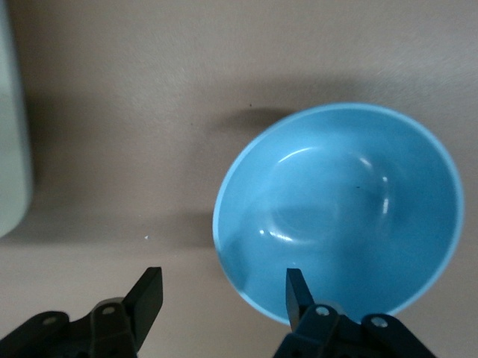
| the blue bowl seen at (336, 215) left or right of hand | Right |
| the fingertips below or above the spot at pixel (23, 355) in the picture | Above |
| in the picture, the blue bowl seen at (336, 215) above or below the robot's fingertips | Above |
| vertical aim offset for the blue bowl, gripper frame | Up 0.035 meters |
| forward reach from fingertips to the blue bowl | 0.041 meters |
